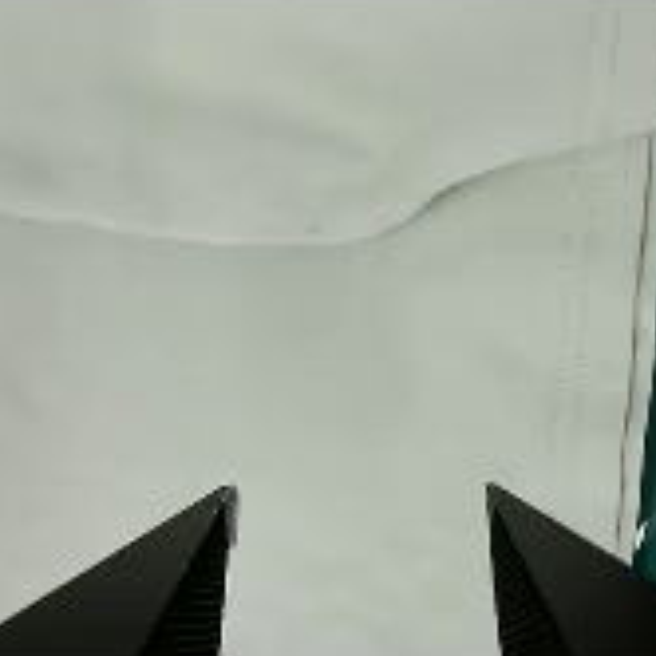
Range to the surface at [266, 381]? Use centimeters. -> Roughly 34.3 centimeters from the viewpoint.
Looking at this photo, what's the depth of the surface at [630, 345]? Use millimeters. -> The camera is 293 millimeters from the surface at [630, 345].
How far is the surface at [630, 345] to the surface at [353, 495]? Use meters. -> 0.117 meters
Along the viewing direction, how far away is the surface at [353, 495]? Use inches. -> I'd estimate 13.5 inches.
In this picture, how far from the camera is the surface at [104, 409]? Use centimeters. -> 37.2 centimeters or so.
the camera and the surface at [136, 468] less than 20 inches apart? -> Yes
